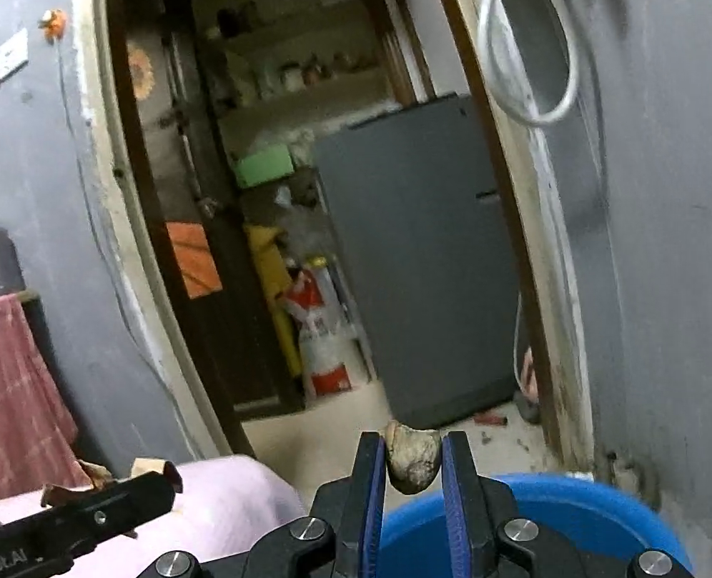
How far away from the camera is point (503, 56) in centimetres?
66.5

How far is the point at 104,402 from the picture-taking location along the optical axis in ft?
2.419

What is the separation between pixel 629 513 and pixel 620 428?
0.675m

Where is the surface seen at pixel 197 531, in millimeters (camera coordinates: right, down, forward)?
(-108, 153, 242)

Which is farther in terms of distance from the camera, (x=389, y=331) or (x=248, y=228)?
(x=248, y=228)

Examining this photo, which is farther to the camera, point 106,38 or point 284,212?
point 284,212

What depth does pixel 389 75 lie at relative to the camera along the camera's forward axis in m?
1.824

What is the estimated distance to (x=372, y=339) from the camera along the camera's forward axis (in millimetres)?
1118

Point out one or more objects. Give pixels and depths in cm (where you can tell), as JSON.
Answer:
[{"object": "doorway", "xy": [304, 177]}, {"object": "grey fridge", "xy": [418, 263], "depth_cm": 109.1}]

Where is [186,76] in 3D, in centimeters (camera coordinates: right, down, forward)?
(-64.7, -80.0, 142.2)

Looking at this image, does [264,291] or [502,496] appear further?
[264,291]

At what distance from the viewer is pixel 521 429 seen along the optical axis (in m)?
1.053

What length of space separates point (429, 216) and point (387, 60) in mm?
1118

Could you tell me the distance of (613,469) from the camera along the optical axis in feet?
2.442

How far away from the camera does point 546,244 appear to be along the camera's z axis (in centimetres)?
72.8

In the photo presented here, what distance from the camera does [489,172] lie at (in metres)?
1.076

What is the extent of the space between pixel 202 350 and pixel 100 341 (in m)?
0.213

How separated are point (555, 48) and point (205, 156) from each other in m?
1.230
